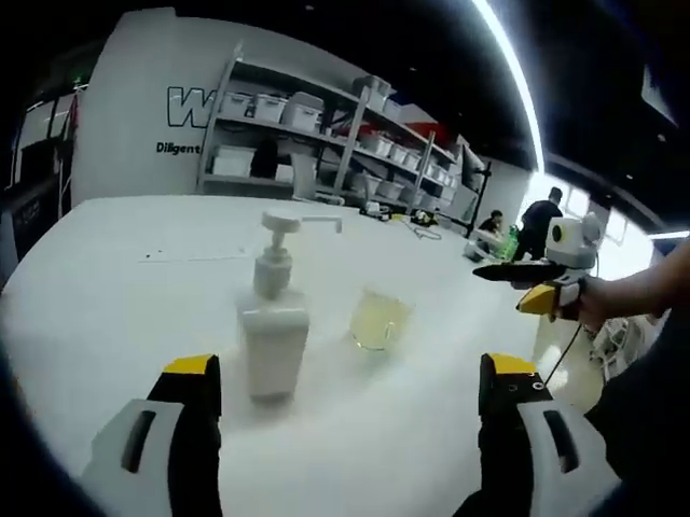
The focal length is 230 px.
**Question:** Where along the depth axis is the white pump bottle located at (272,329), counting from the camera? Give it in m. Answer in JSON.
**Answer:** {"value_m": 0.168}

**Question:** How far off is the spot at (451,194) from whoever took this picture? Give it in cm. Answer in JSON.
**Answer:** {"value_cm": 457.2}

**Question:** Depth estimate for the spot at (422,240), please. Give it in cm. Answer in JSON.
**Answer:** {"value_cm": 108.7}

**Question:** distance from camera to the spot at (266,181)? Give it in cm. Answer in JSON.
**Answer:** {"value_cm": 217.4}

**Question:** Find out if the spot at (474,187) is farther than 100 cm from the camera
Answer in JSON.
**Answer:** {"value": true}

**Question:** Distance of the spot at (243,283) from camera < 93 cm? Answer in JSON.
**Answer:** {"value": true}

